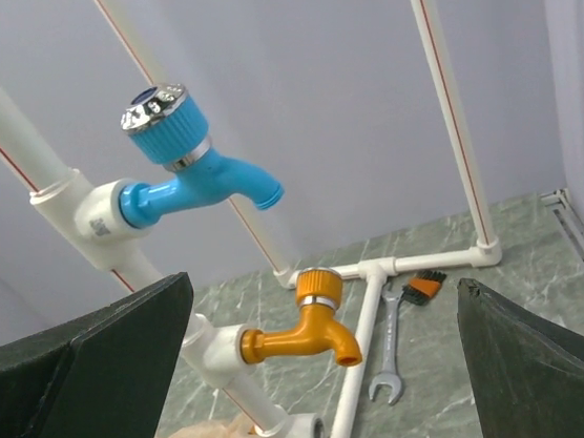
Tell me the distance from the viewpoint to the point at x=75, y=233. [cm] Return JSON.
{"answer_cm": 29.6}
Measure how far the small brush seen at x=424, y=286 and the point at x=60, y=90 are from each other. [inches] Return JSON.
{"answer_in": 26.8}
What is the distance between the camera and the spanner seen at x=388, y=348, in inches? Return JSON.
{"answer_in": 26.3}
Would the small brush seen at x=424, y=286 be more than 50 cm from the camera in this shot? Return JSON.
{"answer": true}
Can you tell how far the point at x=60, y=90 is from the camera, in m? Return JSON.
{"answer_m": 0.791}
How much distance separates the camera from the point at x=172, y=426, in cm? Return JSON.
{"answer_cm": 74.7}
